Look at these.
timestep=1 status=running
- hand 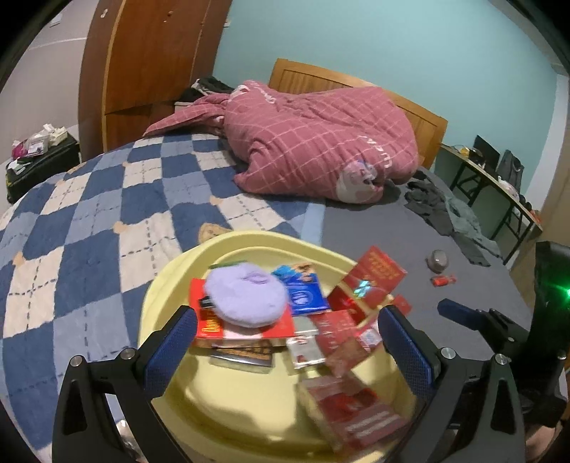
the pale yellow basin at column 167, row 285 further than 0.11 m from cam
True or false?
True
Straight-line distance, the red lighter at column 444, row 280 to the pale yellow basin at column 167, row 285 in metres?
About 0.532 m
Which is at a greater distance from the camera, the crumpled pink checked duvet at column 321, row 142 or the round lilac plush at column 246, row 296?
The crumpled pink checked duvet
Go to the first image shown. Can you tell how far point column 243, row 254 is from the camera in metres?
About 0.314 m
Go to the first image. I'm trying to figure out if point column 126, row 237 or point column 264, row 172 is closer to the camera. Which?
Point column 126, row 237
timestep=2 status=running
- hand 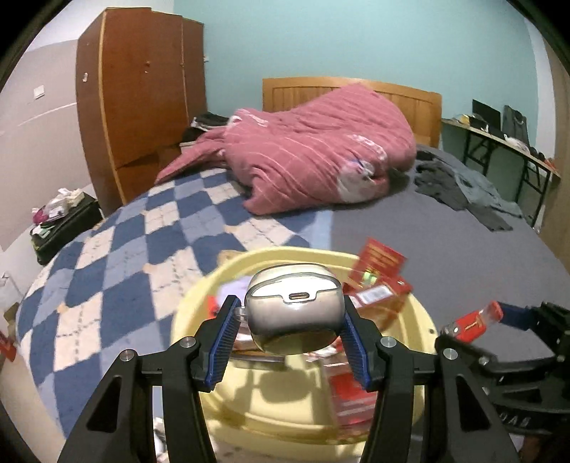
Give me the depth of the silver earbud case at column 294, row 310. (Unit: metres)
About 0.095 m
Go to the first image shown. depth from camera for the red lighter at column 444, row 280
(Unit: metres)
About 0.424 m
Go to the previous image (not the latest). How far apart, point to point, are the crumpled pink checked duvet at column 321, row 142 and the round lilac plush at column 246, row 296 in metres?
About 0.404 m
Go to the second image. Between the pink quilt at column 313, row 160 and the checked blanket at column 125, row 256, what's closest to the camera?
The checked blanket
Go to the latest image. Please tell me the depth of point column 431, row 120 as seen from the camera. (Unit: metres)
About 1.399 m
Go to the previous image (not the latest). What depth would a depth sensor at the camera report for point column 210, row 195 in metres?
About 0.456 m
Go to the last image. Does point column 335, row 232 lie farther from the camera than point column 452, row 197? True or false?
False
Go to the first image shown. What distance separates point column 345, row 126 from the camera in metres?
About 0.593 m
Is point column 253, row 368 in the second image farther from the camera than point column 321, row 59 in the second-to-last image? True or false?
False
